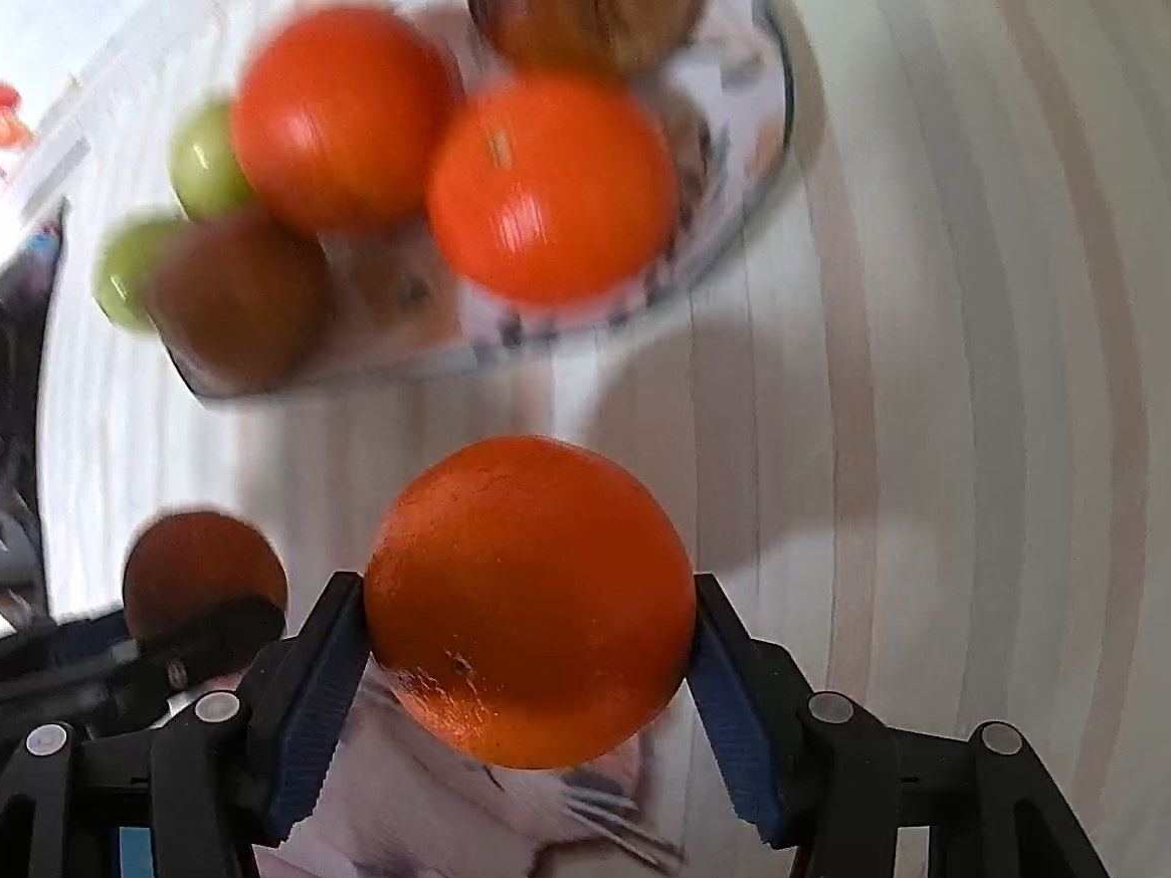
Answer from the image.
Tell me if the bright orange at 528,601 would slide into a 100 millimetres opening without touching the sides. Yes.
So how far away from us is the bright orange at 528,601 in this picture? 9.6 centimetres.
